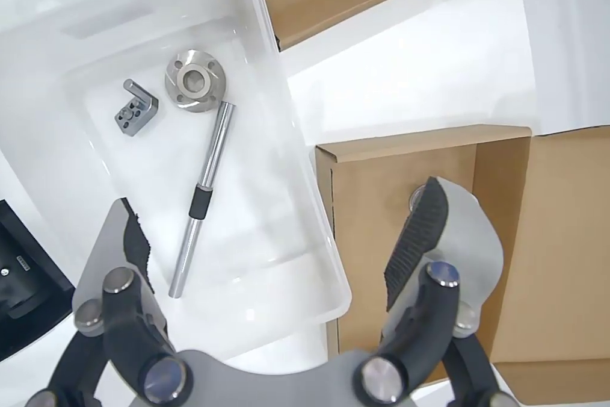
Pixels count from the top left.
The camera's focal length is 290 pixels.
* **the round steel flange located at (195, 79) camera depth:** 11 in
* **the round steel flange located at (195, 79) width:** 2 in
